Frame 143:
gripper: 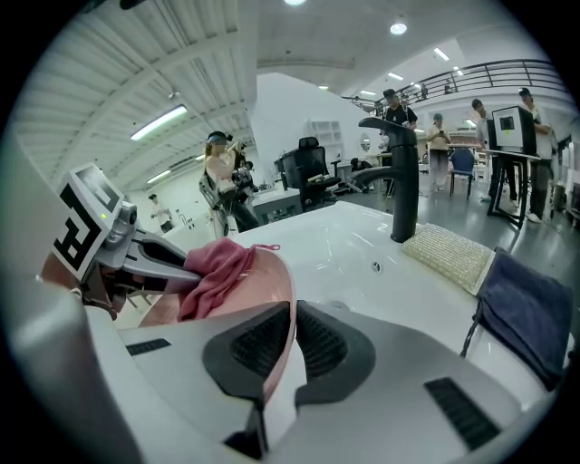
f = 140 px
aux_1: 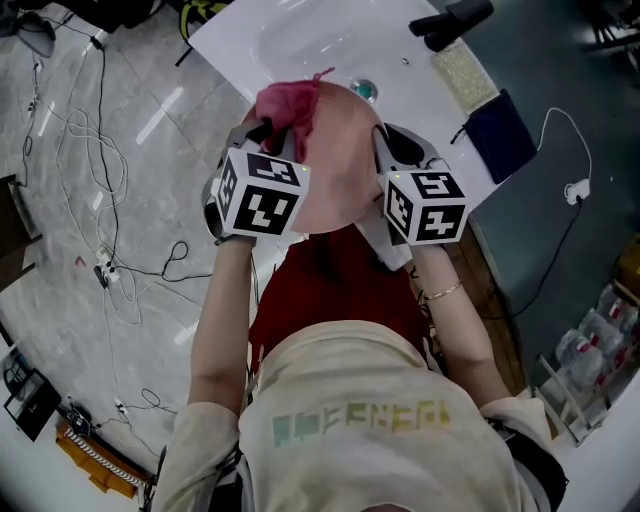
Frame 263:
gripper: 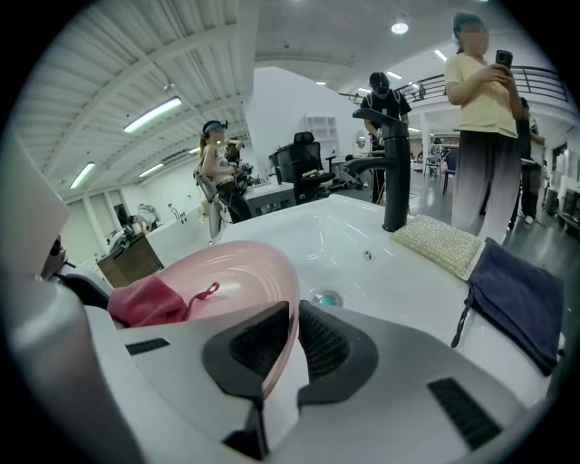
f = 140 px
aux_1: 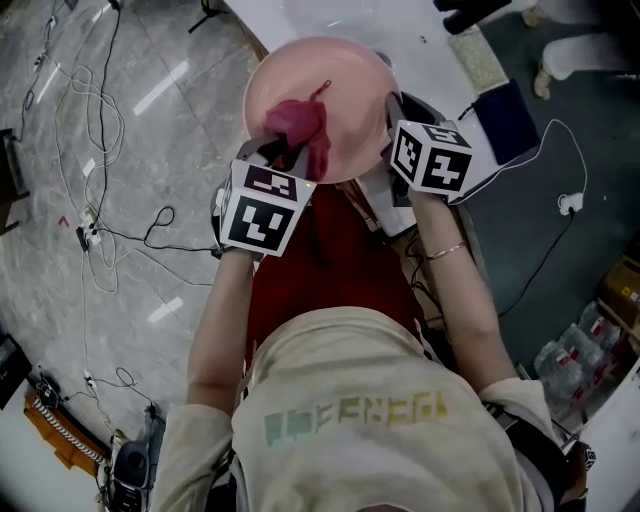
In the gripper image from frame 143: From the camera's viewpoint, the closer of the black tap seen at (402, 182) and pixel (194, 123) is the black tap seen at (402, 182).
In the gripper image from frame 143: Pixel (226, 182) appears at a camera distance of 4 ft.
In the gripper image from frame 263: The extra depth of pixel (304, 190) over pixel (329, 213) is 6 ft.
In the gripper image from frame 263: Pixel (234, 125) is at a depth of 11 ft.
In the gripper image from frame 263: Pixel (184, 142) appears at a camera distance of 10 ft.
